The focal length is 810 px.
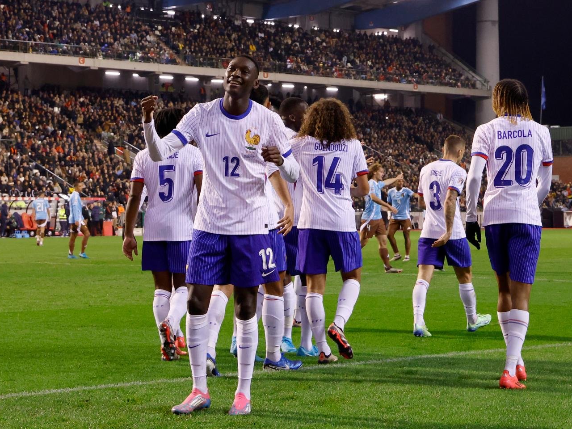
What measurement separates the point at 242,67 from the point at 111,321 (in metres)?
5.09

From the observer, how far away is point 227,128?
5.14 metres

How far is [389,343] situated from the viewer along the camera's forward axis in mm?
7862

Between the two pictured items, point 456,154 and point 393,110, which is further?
point 393,110

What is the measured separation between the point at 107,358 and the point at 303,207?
2121 mm

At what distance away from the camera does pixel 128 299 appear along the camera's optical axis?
1184 centimetres

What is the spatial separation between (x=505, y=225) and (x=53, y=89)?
143 feet

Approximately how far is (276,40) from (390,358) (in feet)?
162

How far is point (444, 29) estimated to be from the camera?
220ft

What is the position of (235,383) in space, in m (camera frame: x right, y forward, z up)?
(-0.36, 5.89, -1.22)

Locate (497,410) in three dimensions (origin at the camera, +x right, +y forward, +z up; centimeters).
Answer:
(130, 500, -120)

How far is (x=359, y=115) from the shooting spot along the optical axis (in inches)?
2211

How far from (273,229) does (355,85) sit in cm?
4984

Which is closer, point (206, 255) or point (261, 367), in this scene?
point (206, 255)

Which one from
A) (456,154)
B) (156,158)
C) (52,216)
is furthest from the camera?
(52,216)

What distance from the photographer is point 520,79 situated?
62.6m

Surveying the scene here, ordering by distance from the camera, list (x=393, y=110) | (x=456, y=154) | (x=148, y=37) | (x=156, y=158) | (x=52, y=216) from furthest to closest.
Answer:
(x=393, y=110)
(x=148, y=37)
(x=52, y=216)
(x=456, y=154)
(x=156, y=158)

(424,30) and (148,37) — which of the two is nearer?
(148,37)

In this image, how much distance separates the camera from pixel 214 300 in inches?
241

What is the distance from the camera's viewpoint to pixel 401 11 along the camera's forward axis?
60875mm

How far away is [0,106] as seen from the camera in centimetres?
4140

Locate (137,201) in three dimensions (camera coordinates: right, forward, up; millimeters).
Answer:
(-1269, 6929, 113)

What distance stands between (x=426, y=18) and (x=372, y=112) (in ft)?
33.3
